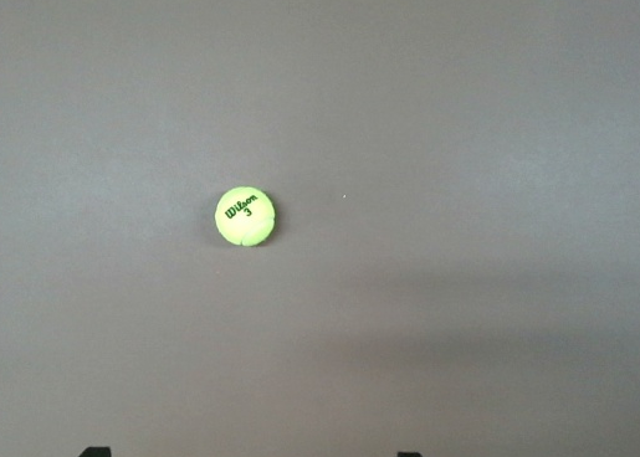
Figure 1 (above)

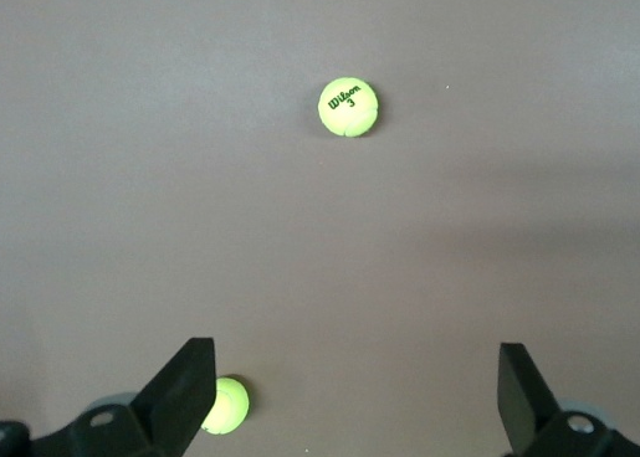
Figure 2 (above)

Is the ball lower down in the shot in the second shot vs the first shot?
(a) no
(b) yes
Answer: a
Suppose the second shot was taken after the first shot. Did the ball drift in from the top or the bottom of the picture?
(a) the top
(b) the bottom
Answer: b
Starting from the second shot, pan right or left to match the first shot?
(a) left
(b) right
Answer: b
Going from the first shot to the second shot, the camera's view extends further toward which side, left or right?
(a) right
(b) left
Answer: b
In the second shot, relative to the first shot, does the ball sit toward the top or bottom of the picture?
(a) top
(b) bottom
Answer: a
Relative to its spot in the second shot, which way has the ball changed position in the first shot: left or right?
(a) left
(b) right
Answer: a
